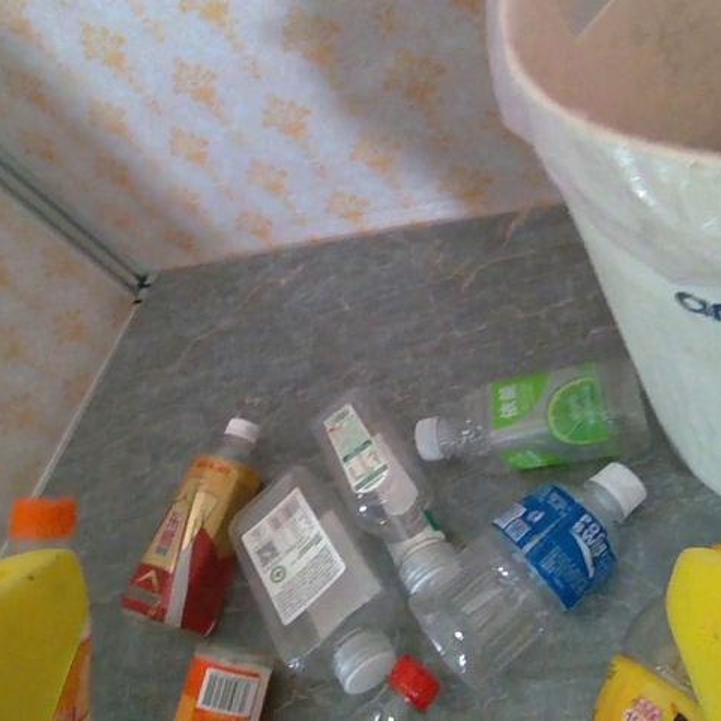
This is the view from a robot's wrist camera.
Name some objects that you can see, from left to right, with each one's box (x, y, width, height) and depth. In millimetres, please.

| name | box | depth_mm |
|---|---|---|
| clear plastic bottle | [6, 497, 86, 224] | 301 |
| orange cap bottle | [9, 497, 68, 47] | 302 |
| clear plastic bottle | [122, 418, 139, 217] | 458 |
| clear plastic bottle | [230, 466, 171, 228] | 395 |
| clear plastic bottle | [312, 389, 145, 204] | 425 |
| clear plastic bottle | [410, 463, 236, 223] | 340 |
| clear plastic bottle | [415, 359, 235, 111] | 379 |
| clear plastic bottle | [593, 595, 108, 126] | 285 |

